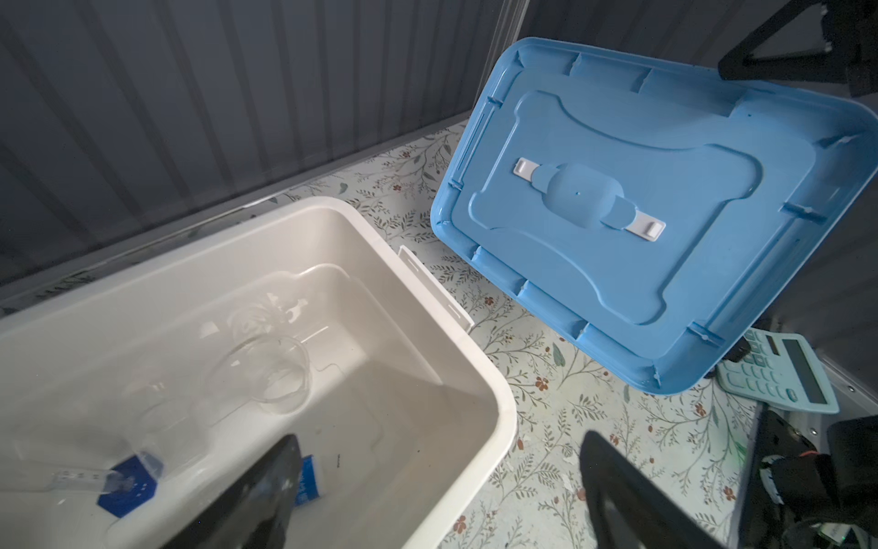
Prompt: Which edge of the photo, right or left, is the blue lid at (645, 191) nearer to?
Response: right

Prompt: Should the camera pan left to bring the blue lid to the centre of the shot?
Response: no

